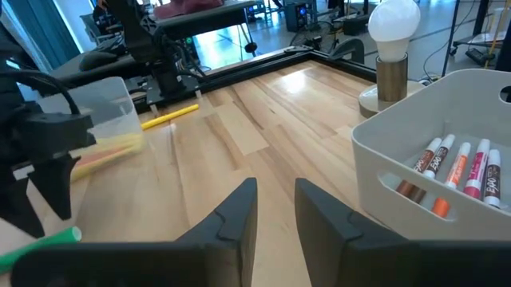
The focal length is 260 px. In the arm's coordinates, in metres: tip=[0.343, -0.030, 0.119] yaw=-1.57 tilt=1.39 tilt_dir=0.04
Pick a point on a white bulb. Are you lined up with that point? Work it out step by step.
White bulb: at (394, 19)
Going straight down, the gripper lands: below the picture
Error right in the picture ≈ 0.165 m
Error up in the picture ≈ 0.265 m
Picture right, in the arm's axes = (cos(yaw), sin(yaw)) = (cos(-1.57), sin(-1.57)) = (0.001, -1.000)
Picture up, in the arm's axes = (-sin(yaw), cos(yaw)) = (1.000, 0.001)
Move = error right × picture right + error up × picture up = 0.165 × (0.001, -1.000) + 0.265 × (1.000, 0.001) = (0.265, -0.165) m
Target = tip + move = (0.343, -0.030) + (0.265, -0.165) = (0.608, -0.195) m
Distance to move = √(0.265² + (-0.165)²) = 0.312 m
Lined up (within 0.02 m)? 0.312 ≥ 0.02, so no
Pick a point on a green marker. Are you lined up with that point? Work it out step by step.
Green marker: at (69, 235)
Going straight down, the gripper lands: below the picture
Error right in the picture ≈ -0.239 m
Error up in the picture ≈ 0.105 m
Picture right, in the arm's axes = (cos(yaw), sin(yaw)) = (cos(-1.57), sin(-1.57)) = (0.001, -1.000)
Picture up, in the arm's axes = (-sin(yaw), cos(yaw)) = (1.000, 0.001)
Move = error right × picture right + error up × picture up = -0.239 × (0.001, -1.000) + 0.105 × (1.000, 0.001) = (0.105, 0.239) m
Target = tip + move = (0.343, -0.030) + (0.105, 0.239) = (0.448, 0.209) m
Distance to move = √(0.105² + 0.239²) = 0.261 m
Lined up (within 0.02 m)? 0.261 ≥ 0.02, so no
